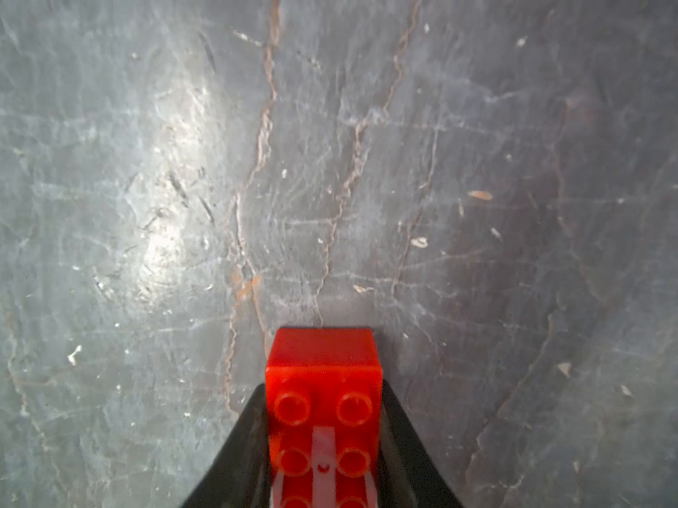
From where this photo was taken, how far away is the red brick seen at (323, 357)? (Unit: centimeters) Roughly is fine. 8 cm.
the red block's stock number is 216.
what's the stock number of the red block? the red block's stock number is 216.
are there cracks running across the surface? yes, several cracks run across it.
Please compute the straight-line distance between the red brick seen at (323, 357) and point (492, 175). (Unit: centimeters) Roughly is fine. 7 cm.
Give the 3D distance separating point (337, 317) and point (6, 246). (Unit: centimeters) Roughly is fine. 11 cm.
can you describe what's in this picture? a red toy-style block with round studs sits between two dark gripper fingers, above a worn grey surface with cracks and small flecks.
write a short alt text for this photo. a red studded block held near a dark gripper over a cracked, scuffed grey surface.
